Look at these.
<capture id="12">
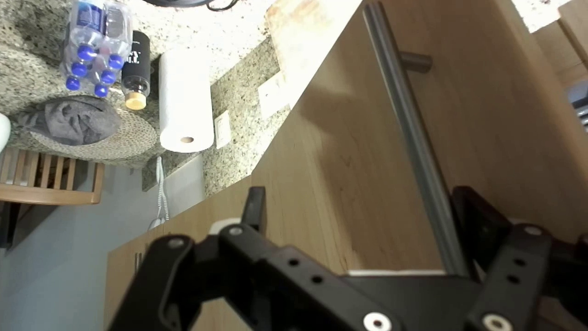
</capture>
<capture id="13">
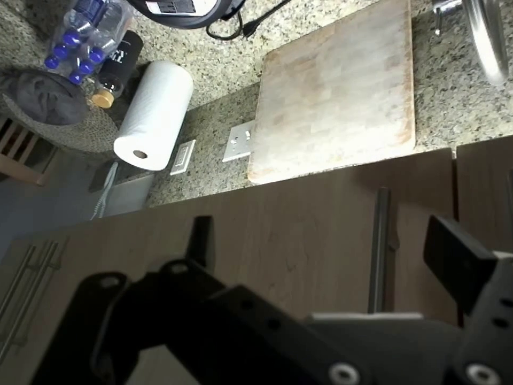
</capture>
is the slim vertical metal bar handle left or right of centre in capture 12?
right
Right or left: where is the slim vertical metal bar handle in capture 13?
left
